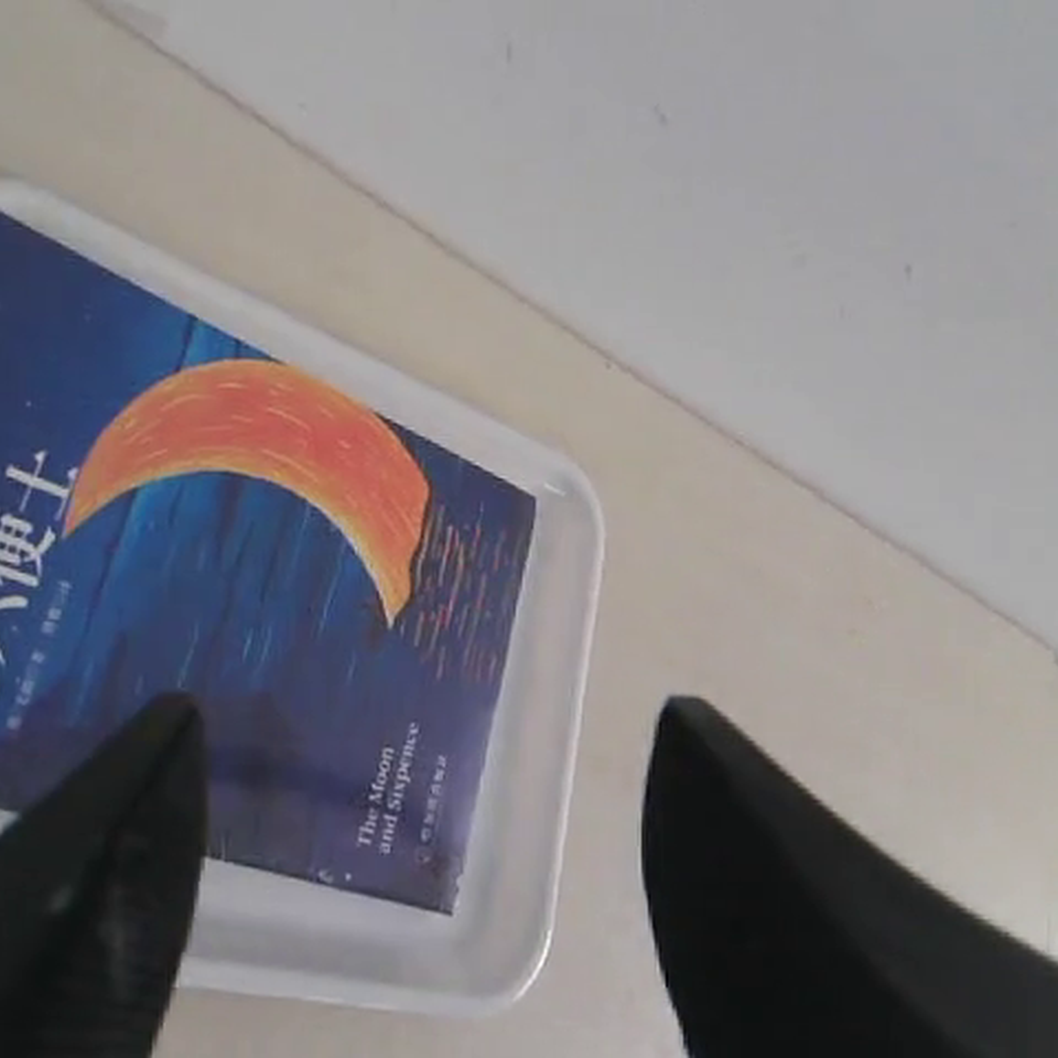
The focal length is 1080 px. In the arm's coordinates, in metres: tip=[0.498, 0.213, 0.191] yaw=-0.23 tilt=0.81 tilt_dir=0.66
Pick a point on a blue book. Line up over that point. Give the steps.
Blue book: pixel (100, 508)
Spot straight below the gripper: (3, 755)
Offset right in the image ≈ 0.017 m
Offset up in the image ≈ 0.066 m
Image right, in the arm's axes = (cos(yaw), sin(yaw)) = (cos(-0.23), sin(-0.23)) = (0.974, -0.228)
Image up, in the arm's axes = (-sin(yaw), cos(yaw)) = (0.228, 0.974)
Move = offset right × image right + offset up × image up = 0.017 × (0.974, -0.228) + 0.066 × (0.228, 0.974) = (0.032, 0.060) m
Target = tip + move = (0.498, 0.213) + (0.032, 0.060) = (0.530, 0.273) m
Length of the move = √(0.032² + 0.060²) = 0.068 m
Lined up to begin with (within 0.02 m)? 0.068 ≥ 0.02, so no
